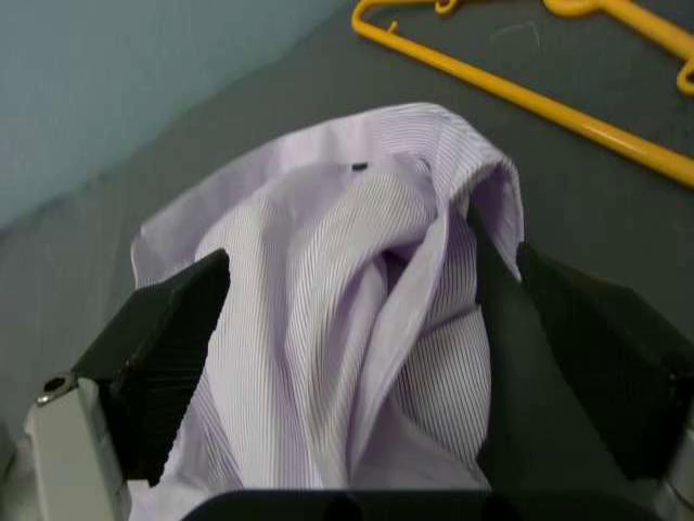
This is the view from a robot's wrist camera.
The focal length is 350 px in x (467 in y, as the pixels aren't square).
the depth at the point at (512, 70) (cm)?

31.4 cm

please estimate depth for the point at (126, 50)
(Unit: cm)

55.1 cm

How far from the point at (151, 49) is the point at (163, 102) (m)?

0.076 m

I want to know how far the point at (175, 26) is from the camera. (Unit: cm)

53.2 cm

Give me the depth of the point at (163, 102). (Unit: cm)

61.2 cm

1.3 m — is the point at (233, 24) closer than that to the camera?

yes

